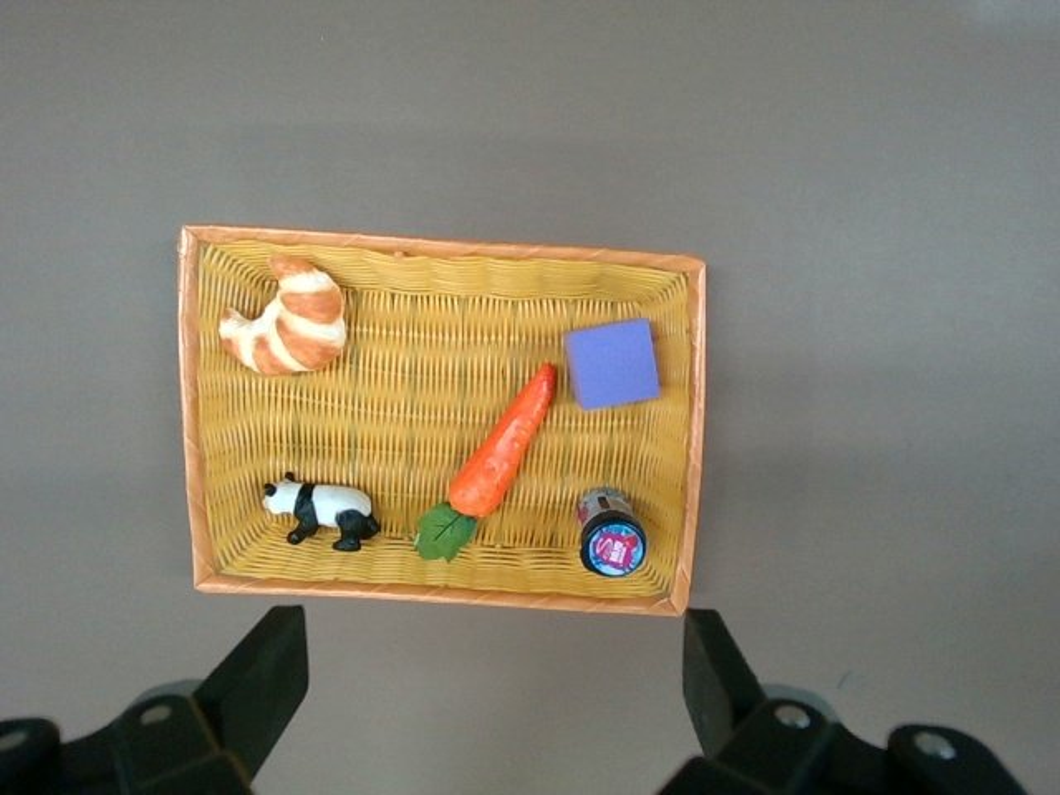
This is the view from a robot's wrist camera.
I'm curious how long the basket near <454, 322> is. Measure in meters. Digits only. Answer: 0.398
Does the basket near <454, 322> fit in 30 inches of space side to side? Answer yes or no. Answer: yes
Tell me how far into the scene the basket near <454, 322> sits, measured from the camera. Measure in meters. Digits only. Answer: 0.542
